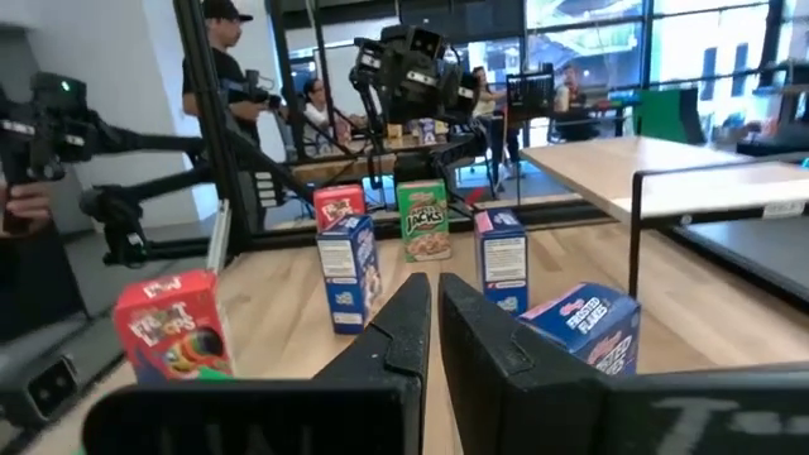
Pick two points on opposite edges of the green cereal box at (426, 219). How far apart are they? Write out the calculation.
Physical span: about 7.0 cm
Edges: (400, 222), (447, 218)
Span in the image = sqrt((447 - 400)^2 + (222 - 218)^2) = 47 px
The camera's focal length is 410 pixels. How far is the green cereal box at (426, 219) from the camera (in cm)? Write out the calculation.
Depth = focal length * physical span / span in the image = 410 * 7.0 / 47 = 61.1 cm
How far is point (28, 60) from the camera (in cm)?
291.5
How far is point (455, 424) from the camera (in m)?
0.30
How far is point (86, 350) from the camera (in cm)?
47.5
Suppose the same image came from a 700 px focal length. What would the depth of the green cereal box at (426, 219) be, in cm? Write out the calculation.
Depth = focal length * physical span / span in the image = 700 * 7.0 / 47 = 104.3 cm
